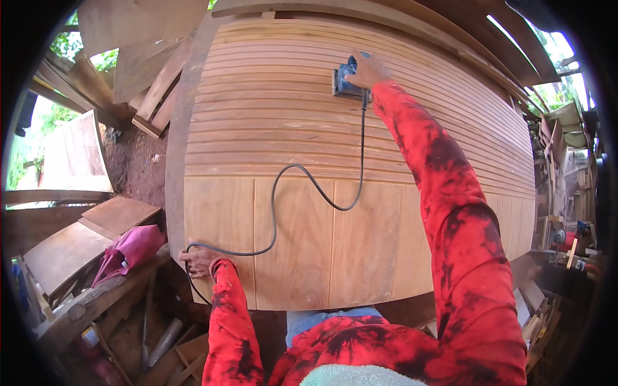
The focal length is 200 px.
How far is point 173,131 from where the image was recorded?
21.55 inches

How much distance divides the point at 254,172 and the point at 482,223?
19.41 inches

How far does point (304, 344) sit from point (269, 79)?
771 mm

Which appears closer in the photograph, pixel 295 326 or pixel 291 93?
pixel 291 93

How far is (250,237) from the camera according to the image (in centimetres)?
50.8

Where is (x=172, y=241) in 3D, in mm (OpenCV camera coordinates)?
(-483, 127, 571)

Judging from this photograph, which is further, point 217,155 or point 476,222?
point 217,155

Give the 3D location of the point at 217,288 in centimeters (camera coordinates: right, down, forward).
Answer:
(-20.1, 18.3, 37.4)

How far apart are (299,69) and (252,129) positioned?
0.251 meters

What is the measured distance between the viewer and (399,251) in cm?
56.4

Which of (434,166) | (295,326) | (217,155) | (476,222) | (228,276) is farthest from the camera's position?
(295,326)

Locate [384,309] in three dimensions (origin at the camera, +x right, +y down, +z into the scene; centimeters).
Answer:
(66.8, 92.4, 149.7)

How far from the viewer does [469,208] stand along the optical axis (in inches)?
6.59

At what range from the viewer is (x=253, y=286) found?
0.514m

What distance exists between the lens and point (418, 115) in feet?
0.797

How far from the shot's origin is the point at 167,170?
553 mm

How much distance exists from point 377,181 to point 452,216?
1.219 feet

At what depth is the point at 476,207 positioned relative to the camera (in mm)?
164

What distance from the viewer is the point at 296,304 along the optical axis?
0.531 metres

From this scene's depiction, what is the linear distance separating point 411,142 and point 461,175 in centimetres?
10.1

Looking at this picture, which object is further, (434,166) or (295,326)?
(295,326)

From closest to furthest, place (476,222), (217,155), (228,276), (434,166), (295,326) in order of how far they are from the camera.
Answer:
(476,222) → (434,166) → (228,276) → (217,155) → (295,326)

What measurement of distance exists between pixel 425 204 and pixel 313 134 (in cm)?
36.3
